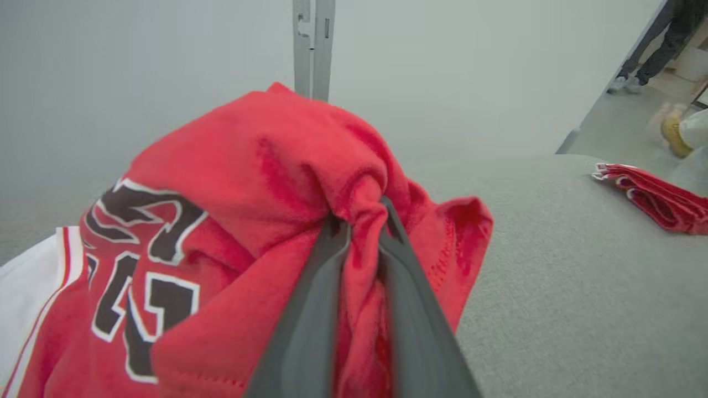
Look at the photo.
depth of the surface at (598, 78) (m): 0.838
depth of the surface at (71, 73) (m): 0.445
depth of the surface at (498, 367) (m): 0.203
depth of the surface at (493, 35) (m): 0.632
